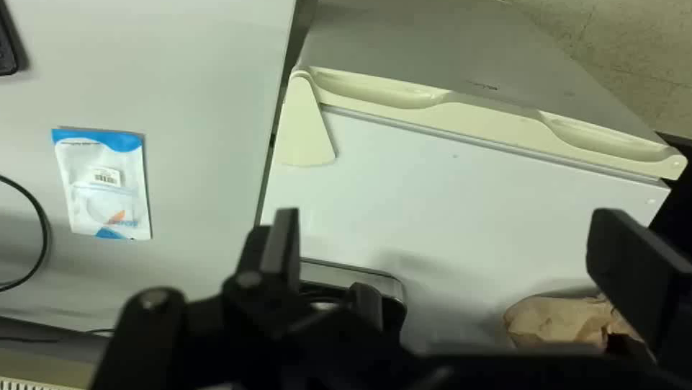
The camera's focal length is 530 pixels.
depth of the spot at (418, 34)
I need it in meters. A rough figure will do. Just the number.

0.78

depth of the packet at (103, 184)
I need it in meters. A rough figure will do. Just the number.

0.76

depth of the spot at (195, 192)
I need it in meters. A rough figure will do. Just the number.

0.76

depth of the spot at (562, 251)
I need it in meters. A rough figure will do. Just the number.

0.65

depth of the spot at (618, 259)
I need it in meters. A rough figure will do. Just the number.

0.14

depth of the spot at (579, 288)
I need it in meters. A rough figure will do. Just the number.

0.69

